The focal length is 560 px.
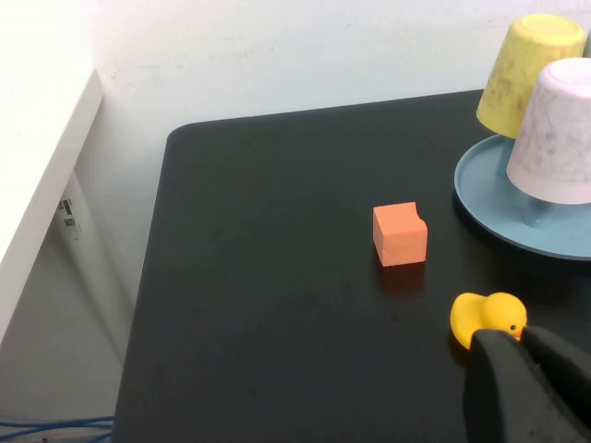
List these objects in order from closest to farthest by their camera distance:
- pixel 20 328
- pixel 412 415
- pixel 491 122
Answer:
1. pixel 412 415
2. pixel 491 122
3. pixel 20 328

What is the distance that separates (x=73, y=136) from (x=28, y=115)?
0.183ft

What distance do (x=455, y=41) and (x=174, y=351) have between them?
550 millimetres

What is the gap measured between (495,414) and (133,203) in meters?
0.839

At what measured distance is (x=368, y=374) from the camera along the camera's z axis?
16.93 inches

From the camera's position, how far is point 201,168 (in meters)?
0.680

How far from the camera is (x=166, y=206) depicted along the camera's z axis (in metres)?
0.622

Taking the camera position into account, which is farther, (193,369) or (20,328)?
(20,328)

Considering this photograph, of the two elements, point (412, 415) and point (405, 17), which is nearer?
point (412, 415)

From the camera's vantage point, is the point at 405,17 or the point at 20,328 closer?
the point at 405,17

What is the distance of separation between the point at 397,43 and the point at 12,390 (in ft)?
3.475

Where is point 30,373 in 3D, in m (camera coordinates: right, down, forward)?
(-0.554, 0.305, 1.179)

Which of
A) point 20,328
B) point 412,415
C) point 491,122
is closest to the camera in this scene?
point 412,415

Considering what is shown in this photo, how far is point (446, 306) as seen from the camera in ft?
1.572

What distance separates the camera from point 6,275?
0.426 meters

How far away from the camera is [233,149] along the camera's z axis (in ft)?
2.331

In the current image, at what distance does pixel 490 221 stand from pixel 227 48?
0.399 metres

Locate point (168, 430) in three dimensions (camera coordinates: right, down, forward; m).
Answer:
(-0.092, 0.145, 0.403)

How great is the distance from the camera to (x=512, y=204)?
57.0 cm

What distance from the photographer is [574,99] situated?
16.50 inches

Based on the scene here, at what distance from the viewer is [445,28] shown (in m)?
0.738

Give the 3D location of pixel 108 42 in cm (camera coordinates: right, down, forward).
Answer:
(-23.6, -23.1, 70.9)

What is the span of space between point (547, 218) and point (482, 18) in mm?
327
